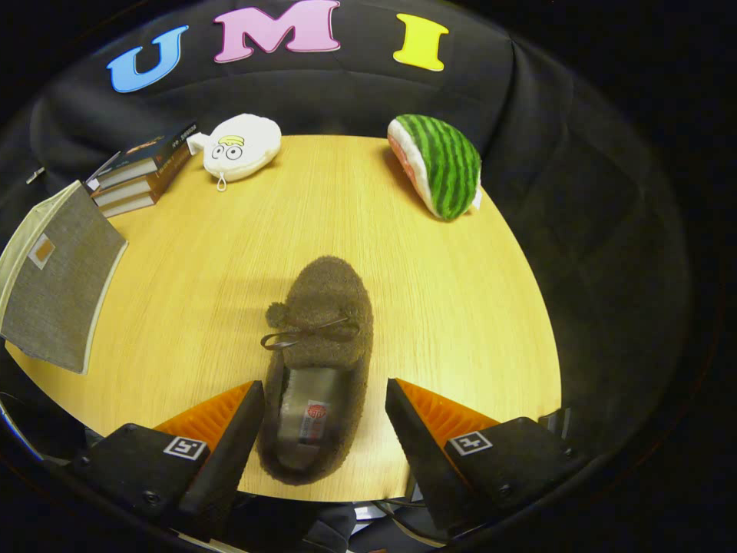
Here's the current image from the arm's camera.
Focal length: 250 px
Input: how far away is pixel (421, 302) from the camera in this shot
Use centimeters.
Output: Depth: 29.4 centimeters.
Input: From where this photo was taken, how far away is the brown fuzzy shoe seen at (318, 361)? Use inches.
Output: It's roughly 6.3 inches from the lens.
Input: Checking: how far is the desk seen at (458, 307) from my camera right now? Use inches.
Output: 11.6 inches from the camera.
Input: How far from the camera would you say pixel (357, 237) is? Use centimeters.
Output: The camera is 34.6 centimeters from pixel (357, 237).
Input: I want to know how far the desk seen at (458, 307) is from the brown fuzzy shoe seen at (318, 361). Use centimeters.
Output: That's roughly 20.1 centimeters.
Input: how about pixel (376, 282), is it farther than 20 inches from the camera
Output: no
